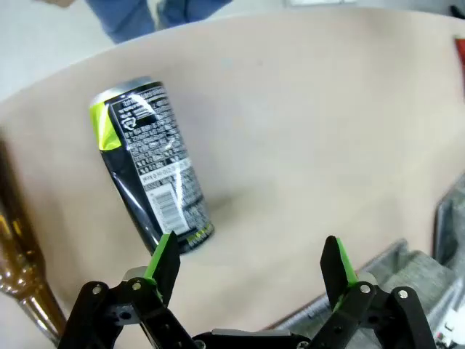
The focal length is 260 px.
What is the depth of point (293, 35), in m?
0.209
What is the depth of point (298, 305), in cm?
27.2
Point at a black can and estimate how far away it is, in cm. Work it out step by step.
Location: (153, 171)
Edge pixels: (113, 182), (188, 155)
Apparent size = sqrt((188 - 113)^2 + (182 - 155)^2) = 80 px
Real size: about 5.0 cm
Distance = focal length * real size / apparent size = 260 * 5.0 / 80 = 16.2 cm
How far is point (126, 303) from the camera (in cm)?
9.1
